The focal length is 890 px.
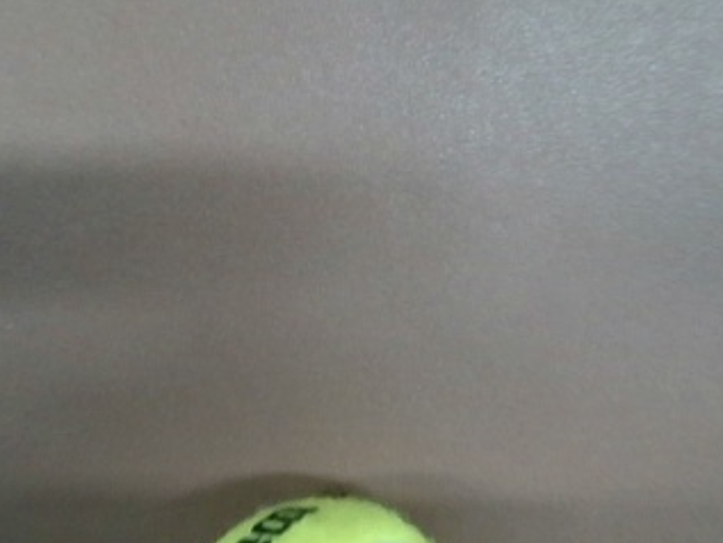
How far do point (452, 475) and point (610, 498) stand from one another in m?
0.04

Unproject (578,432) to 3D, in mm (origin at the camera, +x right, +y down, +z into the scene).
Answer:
(52, 39, 210)

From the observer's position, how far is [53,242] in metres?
0.20

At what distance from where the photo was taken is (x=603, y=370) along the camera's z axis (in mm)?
208

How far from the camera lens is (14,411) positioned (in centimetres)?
20.4

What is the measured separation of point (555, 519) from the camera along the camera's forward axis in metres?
0.21

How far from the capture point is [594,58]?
198 mm

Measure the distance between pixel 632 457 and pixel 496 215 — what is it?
6.8 centimetres

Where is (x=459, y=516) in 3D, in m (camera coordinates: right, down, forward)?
(0.024, 0.060, 0.212)

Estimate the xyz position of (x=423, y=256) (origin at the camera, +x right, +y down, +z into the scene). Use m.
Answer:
(0.014, -0.003, 0.203)

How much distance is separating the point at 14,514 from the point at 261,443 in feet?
0.20

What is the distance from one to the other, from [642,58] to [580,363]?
2.74 inches

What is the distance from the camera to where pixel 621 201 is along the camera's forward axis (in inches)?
7.99

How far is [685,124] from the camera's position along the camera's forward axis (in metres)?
0.20

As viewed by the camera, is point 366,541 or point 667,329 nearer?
point 366,541

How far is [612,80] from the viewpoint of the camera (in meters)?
0.20

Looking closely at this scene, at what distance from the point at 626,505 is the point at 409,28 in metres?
0.12

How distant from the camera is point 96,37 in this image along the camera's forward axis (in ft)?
0.64

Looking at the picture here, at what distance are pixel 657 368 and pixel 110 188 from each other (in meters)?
0.13

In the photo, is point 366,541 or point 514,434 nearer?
point 366,541
